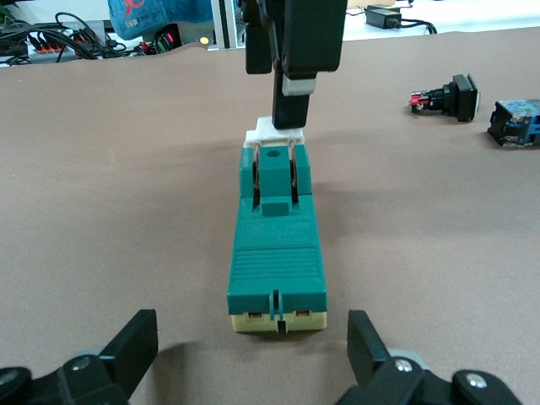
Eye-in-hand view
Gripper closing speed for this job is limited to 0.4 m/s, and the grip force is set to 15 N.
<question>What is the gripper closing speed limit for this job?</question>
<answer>0.4 m/s</answer>
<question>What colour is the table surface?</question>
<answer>The table surface is a brownish tan.</answer>
<question>am i right that pixel [83, 121] is further from camera than the load switch seen at [278, 245]</question>
<answer>yes</answer>
<question>Pixel [132, 372] — depth in mm?</question>
<answer>127</answer>
<question>What's the camera's distance to pixel [292, 182] in mm?</question>
<answer>195</answer>
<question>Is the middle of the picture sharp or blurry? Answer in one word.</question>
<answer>Sharp</answer>
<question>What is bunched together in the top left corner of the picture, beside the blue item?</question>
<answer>Black cables</answer>
<question>What is the distance between the camera and pixel [406, 55] in mm?</question>
<answer>547</answer>
